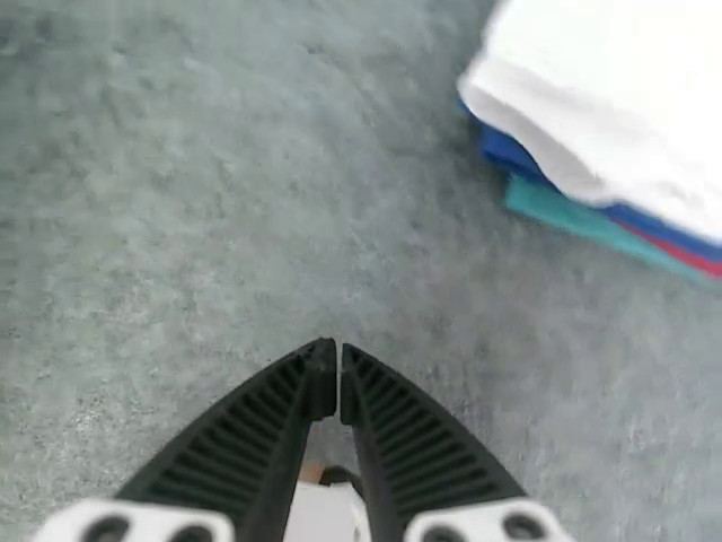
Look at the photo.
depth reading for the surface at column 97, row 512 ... 7.1 centimeters
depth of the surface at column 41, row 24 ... 20.5 centimeters
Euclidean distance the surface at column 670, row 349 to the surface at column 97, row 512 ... 24.5 centimeters
